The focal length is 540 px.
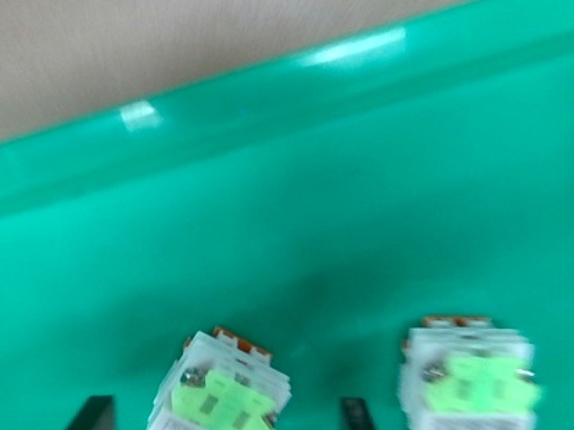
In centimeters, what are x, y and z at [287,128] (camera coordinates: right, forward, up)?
(0.0, 17.0, 2.7)

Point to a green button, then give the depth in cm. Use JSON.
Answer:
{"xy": [214, 415], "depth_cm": 16.1}

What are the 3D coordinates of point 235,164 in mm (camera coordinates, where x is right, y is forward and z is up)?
(-17, 173, 16)

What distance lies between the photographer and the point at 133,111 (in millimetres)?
143

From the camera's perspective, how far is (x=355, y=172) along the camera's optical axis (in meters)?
0.177

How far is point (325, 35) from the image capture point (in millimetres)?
163

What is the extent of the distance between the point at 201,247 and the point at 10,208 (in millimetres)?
64

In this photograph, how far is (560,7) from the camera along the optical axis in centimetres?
14.3

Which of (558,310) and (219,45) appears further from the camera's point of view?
(558,310)

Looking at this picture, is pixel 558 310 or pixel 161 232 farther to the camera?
pixel 558 310

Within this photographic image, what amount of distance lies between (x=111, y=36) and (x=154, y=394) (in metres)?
0.128

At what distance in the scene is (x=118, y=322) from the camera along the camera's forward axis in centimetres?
18.9

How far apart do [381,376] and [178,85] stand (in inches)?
5.07

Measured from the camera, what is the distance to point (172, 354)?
19.5 centimetres

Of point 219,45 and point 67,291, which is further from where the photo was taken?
point 67,291

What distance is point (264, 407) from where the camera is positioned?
0.535 ft

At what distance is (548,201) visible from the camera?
7.26 inches
